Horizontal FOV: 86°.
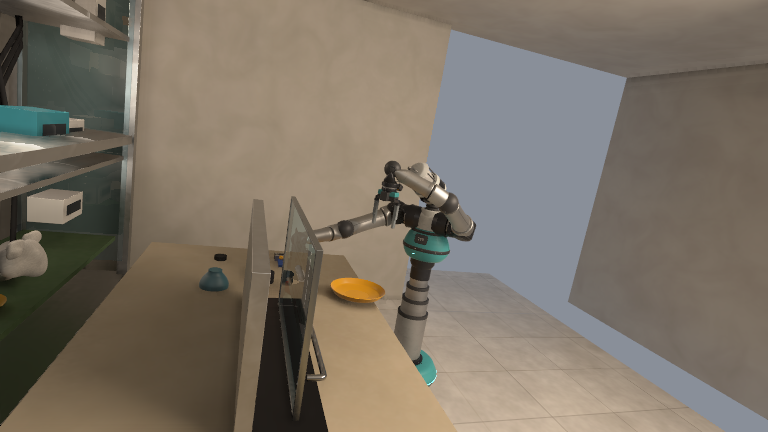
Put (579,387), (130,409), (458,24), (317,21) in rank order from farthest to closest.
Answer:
(458,24) > (317,21) > (579,387) > (130,409)

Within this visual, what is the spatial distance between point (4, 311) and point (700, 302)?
4.616 meters

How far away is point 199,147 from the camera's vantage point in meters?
3.193

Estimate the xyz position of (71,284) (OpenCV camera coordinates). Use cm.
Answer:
(-212.5, 46.6, 280.0)

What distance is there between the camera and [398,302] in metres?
3.951

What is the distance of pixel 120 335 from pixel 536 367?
2.823 meters

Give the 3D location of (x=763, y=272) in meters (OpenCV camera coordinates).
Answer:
(2.819, 0.420, 3.059)

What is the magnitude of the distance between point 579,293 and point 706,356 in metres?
1.401

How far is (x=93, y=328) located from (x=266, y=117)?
228.0cm

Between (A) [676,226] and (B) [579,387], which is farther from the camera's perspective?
(A) [676,226]

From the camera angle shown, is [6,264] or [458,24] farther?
[458,24]

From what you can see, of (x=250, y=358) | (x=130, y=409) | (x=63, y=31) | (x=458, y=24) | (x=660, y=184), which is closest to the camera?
(x=250, y=358)

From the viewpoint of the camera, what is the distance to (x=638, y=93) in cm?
421.3

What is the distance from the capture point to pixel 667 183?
3827 mm

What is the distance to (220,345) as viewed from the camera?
1.341 metres

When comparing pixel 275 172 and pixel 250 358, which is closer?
pixel 250 358

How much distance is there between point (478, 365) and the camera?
302.4cm

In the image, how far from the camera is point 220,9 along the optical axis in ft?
9.932

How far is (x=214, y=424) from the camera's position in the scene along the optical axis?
3.280ft

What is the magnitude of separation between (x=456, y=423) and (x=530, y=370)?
100.9cm

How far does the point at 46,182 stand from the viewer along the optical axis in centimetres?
183.1

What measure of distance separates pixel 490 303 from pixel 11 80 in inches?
167.99

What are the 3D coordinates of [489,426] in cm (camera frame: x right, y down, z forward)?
(60.5, 120.7, 236.1)
